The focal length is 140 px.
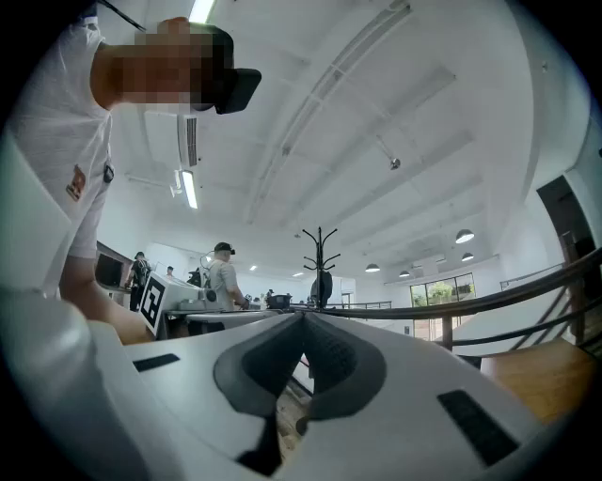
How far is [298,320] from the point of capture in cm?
9.5

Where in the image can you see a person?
[224,272]

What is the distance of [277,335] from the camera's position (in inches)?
2.93

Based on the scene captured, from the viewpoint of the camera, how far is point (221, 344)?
0.168ft

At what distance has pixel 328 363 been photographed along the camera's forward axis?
7.4cm

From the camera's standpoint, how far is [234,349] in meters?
0.051

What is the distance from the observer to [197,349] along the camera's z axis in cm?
4.4

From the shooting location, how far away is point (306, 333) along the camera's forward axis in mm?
97

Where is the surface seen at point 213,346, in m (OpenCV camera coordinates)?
(-0.039, 0.047, 0.049)

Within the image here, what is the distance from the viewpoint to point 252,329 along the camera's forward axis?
0.071 metres
